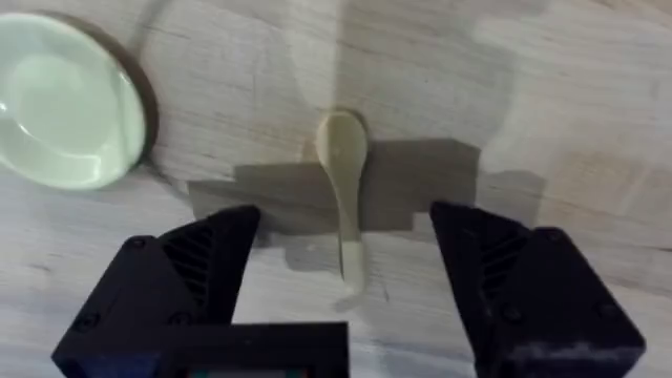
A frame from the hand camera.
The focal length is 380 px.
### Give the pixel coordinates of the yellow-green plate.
x=66, y=100

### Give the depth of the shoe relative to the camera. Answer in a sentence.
The camera can't see the shoe from here.

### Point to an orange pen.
I can't see the orange pen here.

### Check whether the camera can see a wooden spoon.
yes

